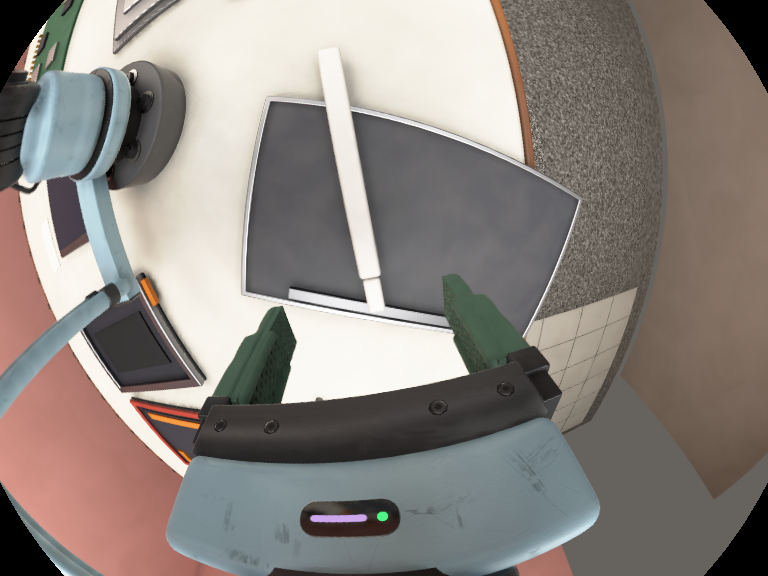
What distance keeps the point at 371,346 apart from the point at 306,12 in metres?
0.413

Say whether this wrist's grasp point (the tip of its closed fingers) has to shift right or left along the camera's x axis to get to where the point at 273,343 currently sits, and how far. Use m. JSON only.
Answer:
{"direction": "left", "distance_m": 0.043}

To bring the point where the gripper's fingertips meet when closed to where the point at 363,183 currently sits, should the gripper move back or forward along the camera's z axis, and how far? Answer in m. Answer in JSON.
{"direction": "forward", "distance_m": 0.072}

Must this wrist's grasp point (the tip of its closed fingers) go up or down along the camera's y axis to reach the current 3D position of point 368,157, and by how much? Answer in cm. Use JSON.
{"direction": "up", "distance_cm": 13.8}

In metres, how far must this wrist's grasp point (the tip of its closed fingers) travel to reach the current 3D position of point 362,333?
0.174

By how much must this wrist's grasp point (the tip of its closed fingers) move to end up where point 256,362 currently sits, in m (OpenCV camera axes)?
(-0.044, 0.018, -0.052)

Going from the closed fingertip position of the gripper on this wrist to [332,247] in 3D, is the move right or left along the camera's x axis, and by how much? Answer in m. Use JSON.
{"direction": "left", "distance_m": 0.041}

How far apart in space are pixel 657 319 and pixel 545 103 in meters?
1.911

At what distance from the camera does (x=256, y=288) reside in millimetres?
272

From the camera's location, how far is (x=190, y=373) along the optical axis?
12.17 inches

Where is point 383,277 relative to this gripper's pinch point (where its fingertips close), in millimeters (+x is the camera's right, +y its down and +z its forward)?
(11, -25, 126)

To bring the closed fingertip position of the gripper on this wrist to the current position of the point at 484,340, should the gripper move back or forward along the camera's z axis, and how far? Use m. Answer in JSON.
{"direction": "back", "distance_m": 0.062}

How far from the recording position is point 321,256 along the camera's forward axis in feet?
0.864

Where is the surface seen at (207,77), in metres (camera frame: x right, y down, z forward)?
(-0.196, -0.233, 0.171)

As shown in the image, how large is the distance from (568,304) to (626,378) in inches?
60.25

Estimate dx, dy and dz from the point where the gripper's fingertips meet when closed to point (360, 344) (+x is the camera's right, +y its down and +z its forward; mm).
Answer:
(-19, 59, 175)

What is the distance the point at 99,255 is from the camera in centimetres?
15.6

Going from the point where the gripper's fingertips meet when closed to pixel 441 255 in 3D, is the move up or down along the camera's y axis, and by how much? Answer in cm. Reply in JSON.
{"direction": "up", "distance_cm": 4.9}

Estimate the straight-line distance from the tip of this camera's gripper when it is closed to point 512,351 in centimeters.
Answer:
9.2

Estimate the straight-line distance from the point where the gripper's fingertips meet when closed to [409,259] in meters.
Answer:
0.133
